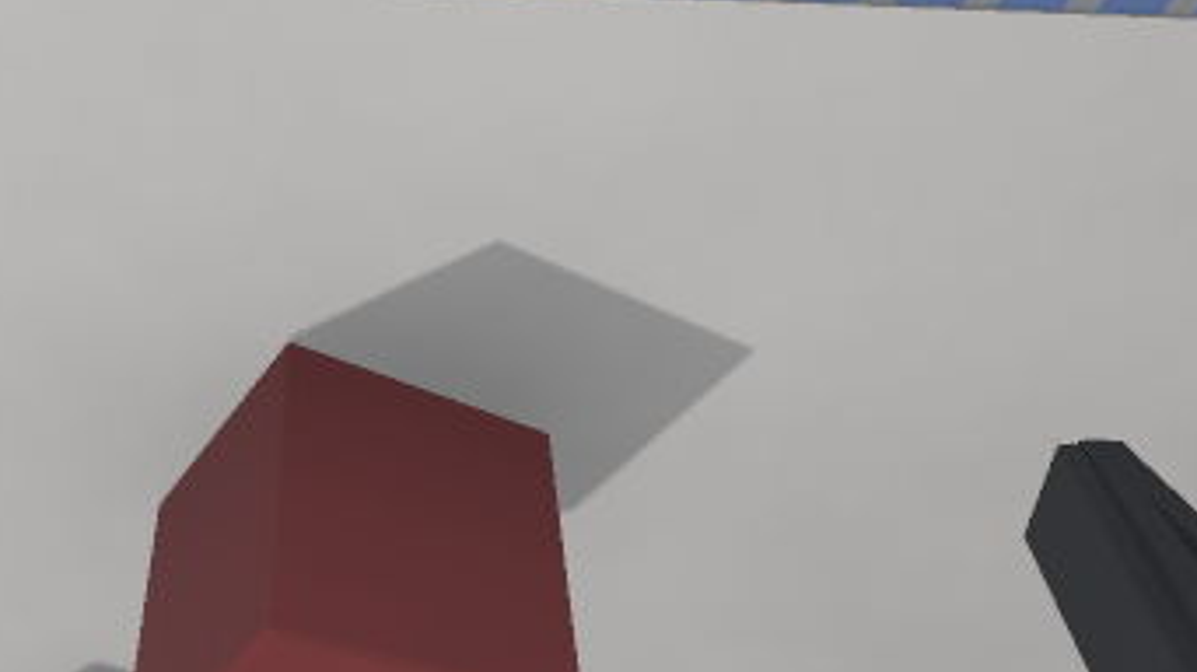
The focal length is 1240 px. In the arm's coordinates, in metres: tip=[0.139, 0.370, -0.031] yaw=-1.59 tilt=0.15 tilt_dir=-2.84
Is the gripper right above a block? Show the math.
Block: pixel (351, 603)
Spot straight below the gripper: (436, 45)
Gap right in the image ~ -0.012 m
Gap up in the image ~ -0.051 m
Image right, in the arm's axes = (cos(yaw), sin(yaw)) = (cos(-1.59), sin(-1.59)) = (-0.019, -1.000)
Image up, in the arm's axes = (-sin(yaw), cos(yaw)) = (1.000, -0.019)
Move = gap right * image right + gap up * image up = -0.012 * (-0.019, -1.000) + (-0.051) * (1.000, -0.019) = (-0.051, 0.013) m
Target = tip + move = (0.139, 0.370) + (-0.051, 0.013) = (0.088, 0.383) m
Distance to move = sqrt((-0.051)**2 + 0.013**2) = 0.053 m
Lined up (within 0.02 m)? 0.053 >= 0.02, so no
